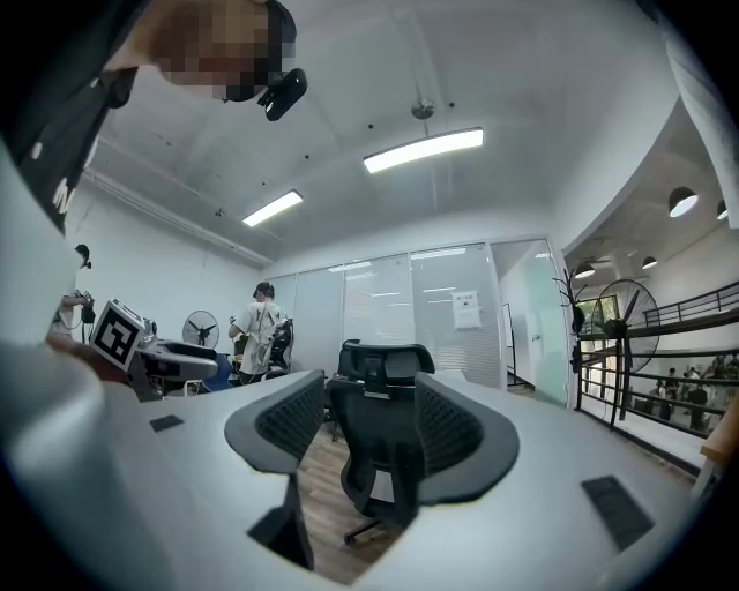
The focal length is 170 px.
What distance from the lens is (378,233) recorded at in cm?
291.5

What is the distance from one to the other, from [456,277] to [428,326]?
765 millimetres

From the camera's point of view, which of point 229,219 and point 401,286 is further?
point 229,219

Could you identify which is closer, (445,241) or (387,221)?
(445,241)

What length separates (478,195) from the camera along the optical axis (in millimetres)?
2302

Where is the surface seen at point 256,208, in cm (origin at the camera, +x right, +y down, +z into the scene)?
(-248.2, -188.1, 322.1)

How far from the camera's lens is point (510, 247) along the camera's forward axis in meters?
2.061

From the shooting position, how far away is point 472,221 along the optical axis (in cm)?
230.3

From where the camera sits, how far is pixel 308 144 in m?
2.114

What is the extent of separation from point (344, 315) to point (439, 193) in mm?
2574

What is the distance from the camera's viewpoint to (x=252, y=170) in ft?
7.841

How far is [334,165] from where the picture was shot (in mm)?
2480

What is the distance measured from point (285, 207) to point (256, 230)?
86.77 inches

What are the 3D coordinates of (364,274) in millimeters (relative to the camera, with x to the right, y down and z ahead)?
(-105, -332, 2851)

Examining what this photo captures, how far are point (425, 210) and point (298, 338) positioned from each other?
3206 millimetres

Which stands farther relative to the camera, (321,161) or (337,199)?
(337,199)

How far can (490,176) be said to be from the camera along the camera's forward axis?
213.3cm
